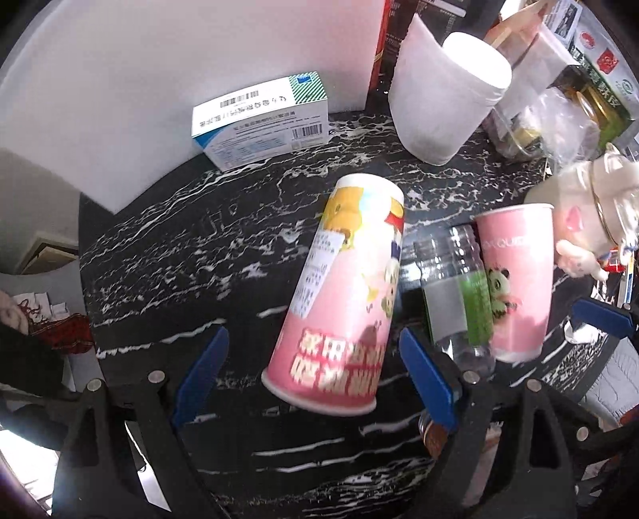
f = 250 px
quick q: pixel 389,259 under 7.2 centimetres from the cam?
no

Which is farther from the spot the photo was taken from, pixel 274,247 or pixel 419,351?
pixel 274,247

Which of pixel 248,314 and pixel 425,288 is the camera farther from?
pixel 248,314

